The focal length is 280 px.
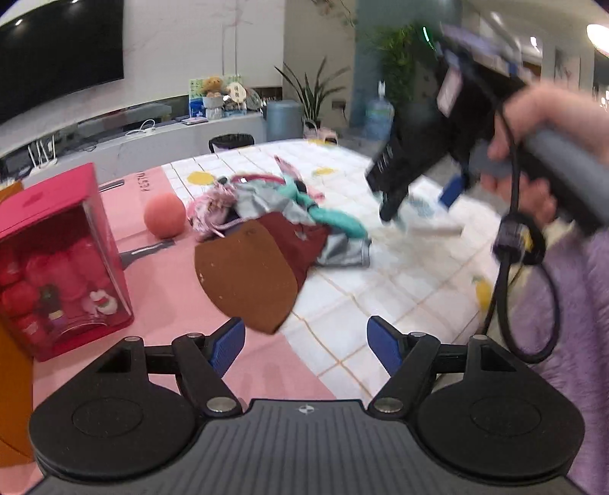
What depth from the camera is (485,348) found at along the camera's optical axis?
8.1 centimetres

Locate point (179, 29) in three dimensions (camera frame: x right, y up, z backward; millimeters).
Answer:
(-806, 1439, -1250)

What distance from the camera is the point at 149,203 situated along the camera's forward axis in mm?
296

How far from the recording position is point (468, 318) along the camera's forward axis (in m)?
0.230

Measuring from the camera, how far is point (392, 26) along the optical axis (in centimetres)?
209.8

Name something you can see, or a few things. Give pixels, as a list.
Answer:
- red box (56,244)

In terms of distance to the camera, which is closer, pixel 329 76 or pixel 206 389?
pixel 206 389

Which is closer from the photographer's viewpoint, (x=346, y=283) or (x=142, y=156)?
(x=346, y=283)

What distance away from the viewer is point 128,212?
364mm

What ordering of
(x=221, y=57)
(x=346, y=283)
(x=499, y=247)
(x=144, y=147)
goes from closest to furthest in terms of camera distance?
(x=499, y=247), (x=346, y=283), (x=144, y=147), (x=221, y=57)

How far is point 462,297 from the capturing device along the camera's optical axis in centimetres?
24.9

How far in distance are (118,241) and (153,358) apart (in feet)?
0.966

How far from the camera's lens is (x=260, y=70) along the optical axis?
1763 mm

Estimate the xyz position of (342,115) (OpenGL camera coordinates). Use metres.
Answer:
(0.342, 1.307, -2.448)

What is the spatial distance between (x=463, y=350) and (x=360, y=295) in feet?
0.529

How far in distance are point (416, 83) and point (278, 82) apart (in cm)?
149.9

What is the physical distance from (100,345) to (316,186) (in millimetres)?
372

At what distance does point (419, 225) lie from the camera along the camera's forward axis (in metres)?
0.252
